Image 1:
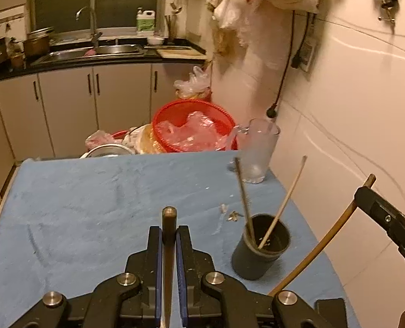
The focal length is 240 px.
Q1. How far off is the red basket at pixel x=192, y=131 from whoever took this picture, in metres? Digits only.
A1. 0.837

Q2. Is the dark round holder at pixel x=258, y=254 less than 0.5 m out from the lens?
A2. Yep.

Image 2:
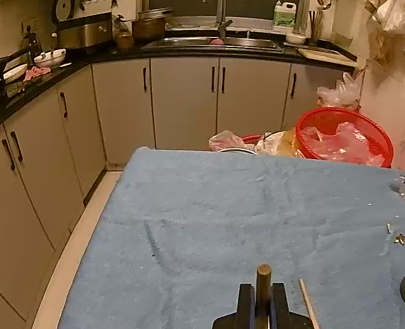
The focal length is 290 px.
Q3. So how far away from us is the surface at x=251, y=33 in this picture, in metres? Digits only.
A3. 1.748

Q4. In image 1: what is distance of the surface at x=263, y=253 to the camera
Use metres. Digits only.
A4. 0.331

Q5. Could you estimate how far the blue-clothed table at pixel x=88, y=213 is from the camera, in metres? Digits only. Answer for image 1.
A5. 0.439

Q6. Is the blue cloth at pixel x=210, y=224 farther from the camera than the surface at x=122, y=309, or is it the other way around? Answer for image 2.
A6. blue cloth at pixel x=210, y=224

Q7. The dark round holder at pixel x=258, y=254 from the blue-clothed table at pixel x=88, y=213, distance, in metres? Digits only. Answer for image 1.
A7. 0.340

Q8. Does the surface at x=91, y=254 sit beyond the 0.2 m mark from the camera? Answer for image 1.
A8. Yep.

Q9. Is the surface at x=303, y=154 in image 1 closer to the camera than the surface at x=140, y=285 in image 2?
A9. Nope.

